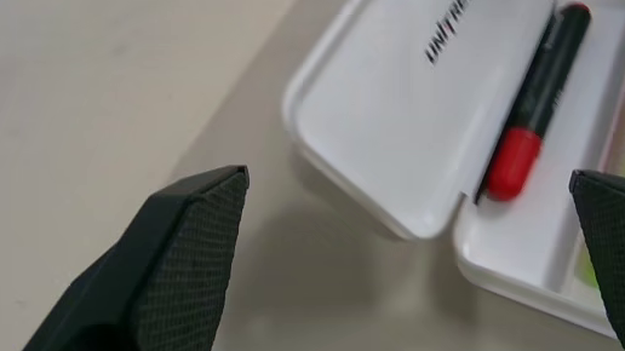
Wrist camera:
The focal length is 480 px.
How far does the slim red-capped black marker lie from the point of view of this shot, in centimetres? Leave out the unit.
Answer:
19.4
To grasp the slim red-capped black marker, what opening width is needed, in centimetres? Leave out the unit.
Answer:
1.6
